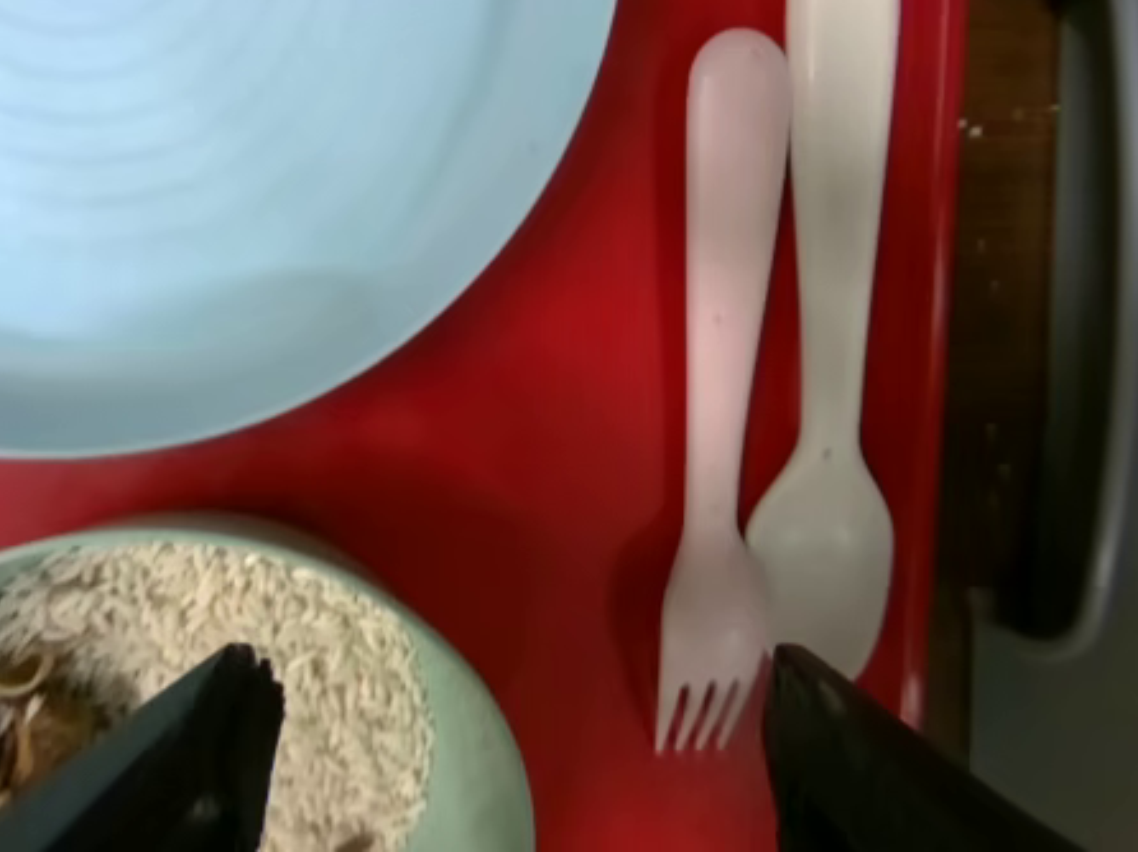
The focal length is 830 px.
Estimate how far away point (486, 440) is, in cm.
17.1
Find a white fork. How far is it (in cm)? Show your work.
Pixel: (718, 394)
Opposite edges: (710, 748), (747, 30)
Size in pixels = sqrt((747 - 710)^2 + (748 - 30)^2) = 719 px
True size: about 15.8 cm
Depth = focal length * true size / size in pixels = 830 * 15.8 / 719 = 18.2 cm
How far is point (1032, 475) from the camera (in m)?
0.20
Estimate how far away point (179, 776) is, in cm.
7.1
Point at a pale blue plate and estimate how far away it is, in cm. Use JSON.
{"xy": [141, 141], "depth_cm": 14.6}
